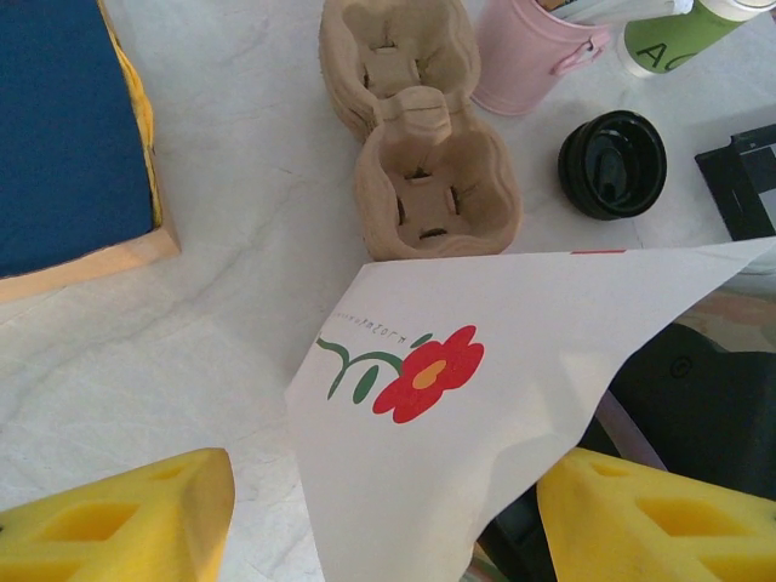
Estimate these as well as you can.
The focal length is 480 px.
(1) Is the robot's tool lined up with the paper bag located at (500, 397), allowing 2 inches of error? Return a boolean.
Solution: True
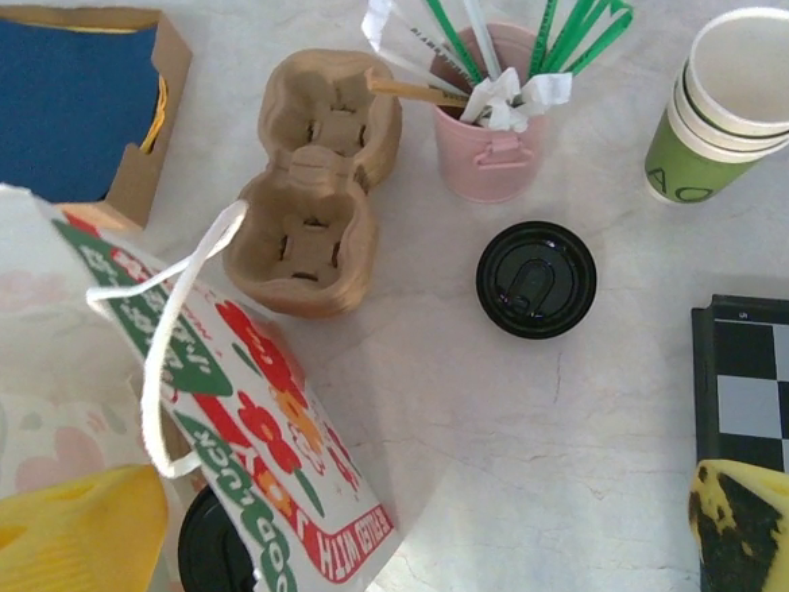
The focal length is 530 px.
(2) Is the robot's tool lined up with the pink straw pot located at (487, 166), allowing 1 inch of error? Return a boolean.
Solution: False
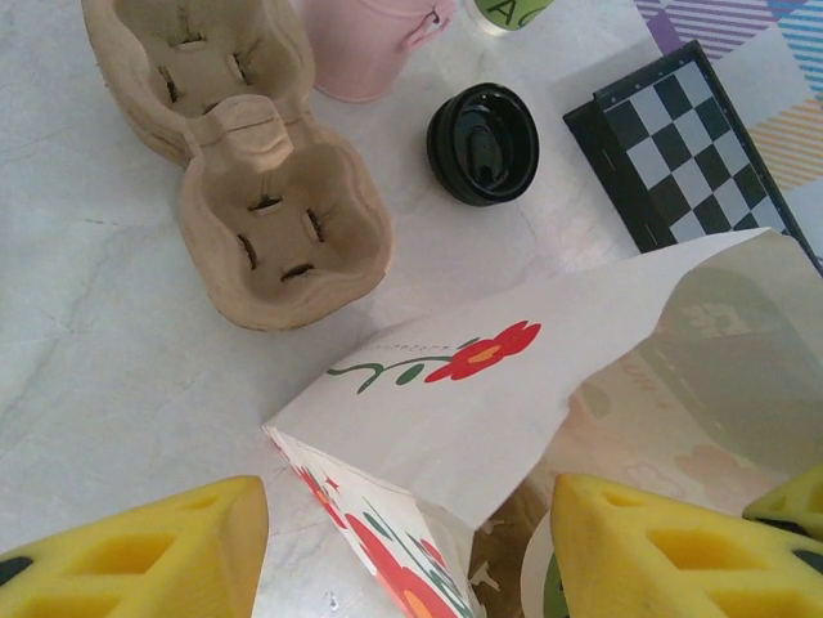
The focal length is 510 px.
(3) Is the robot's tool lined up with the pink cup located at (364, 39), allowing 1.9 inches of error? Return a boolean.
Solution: False
